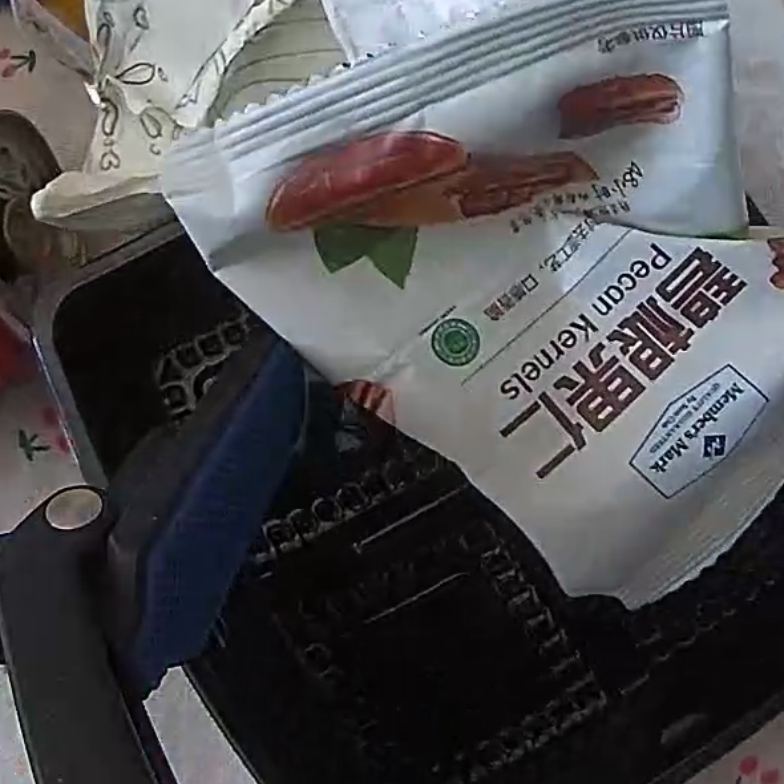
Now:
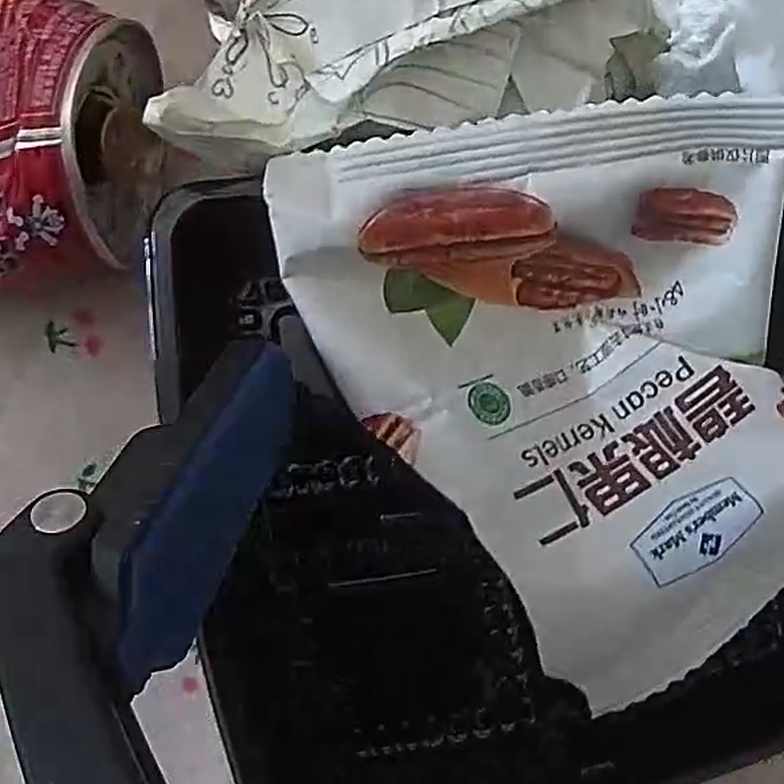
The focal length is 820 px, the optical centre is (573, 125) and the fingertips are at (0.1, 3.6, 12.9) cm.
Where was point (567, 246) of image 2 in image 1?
[493, 165]
